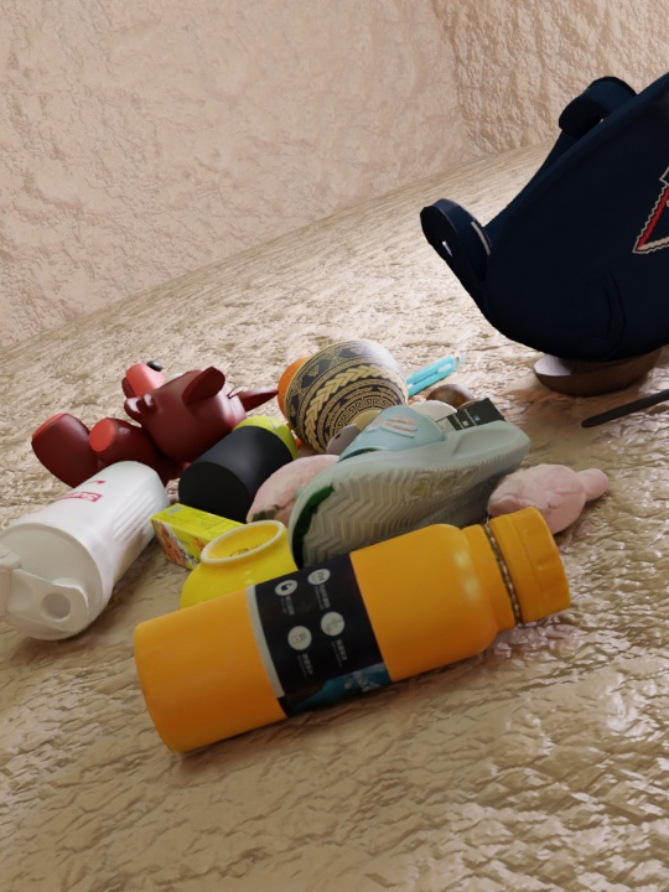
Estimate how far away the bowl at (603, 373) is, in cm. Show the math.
Opposite edges: (532, 368), (656, 363)
Physical size parallel to the image plane ≈ 11.0 cm
Apparent size = √((656 - 532)² + (368 - 363)²) = 124 px
Focal length ≈ 1140 px
Depth = focal length · physical size / apparent size = 1140 · 11.0 / 124 = 101.1 cm
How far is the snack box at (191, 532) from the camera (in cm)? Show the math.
Opposite edges: (172, 562), (223, 517)
Physical size parallel to the image plane ≈ 5.3 cm
Apparent size = √((223 - 172)² + (562 - 517)²) = 68 px
Depth = focal length · physical size / apparent size = 1140 · 5.3 / 68 = 88.9 cm
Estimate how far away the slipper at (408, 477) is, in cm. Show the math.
Opposite edges: (293, 505), (529, 445)
Physical size parallel to the image plane ≈ 15.7 cm
Apparent size = √((529 - 293)² + (505 - 445)²) = 244 px
Depth = focal length · physical size / apparent size = 1140 · 15.7 / 244 = 73.4 cm
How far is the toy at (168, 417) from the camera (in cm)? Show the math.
Opposite edges: (31, 445), (276, 392)
Physical size parallel to the image plane ≈ 23.5 cm
Apparent size = √((276 - 31)² + (445 - 392)²) = 251 px
Depth = focal length · physical size / apparent size = 1140 · 23.5 / 251 = 106.7 cm
